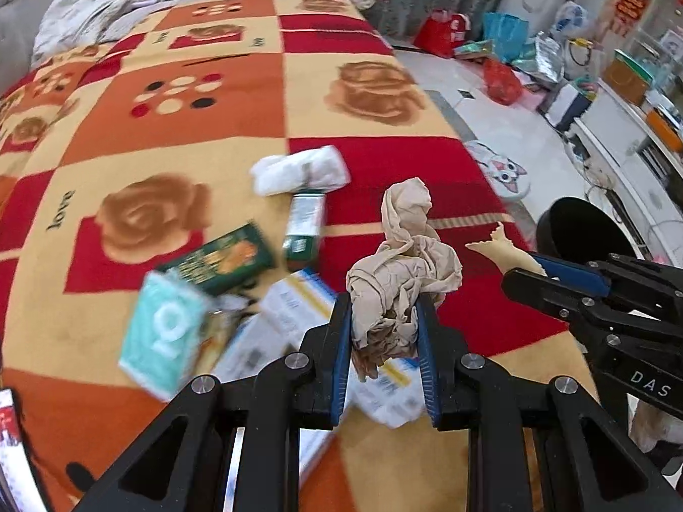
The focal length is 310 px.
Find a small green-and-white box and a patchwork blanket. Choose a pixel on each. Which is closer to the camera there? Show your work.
Small green-and-white box: at (304, 228), depth ≈ 23.5 cm
Patchwork blanket: at (226, 52), depth ≈ 44.1 cm
Depths: 23.5 < 44.1
Answer: small green-and-white box
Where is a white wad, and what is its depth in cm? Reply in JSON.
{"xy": [300, 172], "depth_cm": 26.3}
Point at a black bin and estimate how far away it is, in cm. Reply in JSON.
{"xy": [584, 233], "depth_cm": 44.4}
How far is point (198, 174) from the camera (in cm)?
26.8
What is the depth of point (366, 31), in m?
0.612
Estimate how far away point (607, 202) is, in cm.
133.2
